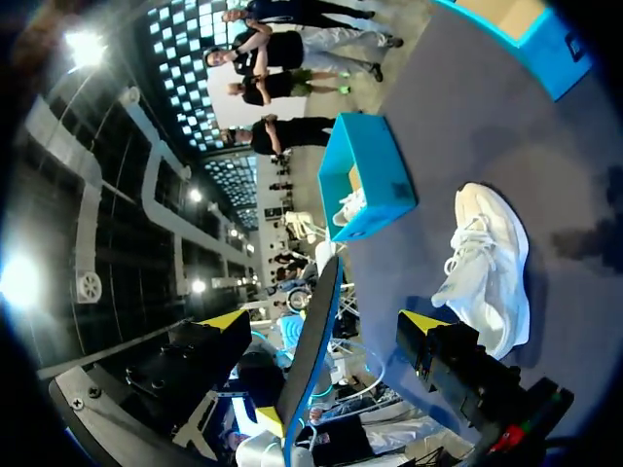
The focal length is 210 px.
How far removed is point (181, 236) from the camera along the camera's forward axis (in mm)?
5724

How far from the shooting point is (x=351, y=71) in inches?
59.69

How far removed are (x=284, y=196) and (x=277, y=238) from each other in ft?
5.231

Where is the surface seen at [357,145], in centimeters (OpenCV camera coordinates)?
(8.2, -23.4, 47.0)

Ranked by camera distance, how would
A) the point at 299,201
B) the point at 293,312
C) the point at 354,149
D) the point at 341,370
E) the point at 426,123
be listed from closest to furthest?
1. the point at 426,123
2. the point at 354,149
3. the point at 293,312
4. the point at 341,370
5. the point at 299,201

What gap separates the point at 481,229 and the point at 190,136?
25.413 ft

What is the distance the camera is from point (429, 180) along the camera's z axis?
404 millimetres

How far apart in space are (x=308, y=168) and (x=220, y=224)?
439.9 cm

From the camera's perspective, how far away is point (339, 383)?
336.5 centimetres

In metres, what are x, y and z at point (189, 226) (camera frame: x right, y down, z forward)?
(-4.785, -0.456, 6.106)

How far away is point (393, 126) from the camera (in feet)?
1.607

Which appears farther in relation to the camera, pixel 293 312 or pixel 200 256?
pixel 200 256

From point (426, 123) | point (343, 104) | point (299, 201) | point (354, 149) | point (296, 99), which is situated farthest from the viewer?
point (299, 201)

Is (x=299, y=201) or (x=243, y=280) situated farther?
(x=243, y=280)

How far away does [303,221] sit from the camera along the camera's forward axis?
9.179 feet

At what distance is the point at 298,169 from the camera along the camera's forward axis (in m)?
6.229

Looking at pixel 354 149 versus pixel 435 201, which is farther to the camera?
pixel 354 149

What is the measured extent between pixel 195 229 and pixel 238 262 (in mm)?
2118

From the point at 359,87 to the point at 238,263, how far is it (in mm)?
7063

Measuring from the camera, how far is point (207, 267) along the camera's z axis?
6.910 meters

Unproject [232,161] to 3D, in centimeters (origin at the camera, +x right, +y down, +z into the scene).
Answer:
(-342.0, -288.9, 664.1)

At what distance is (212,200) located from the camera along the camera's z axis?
7.118 meters

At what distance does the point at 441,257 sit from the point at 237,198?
8026 mm
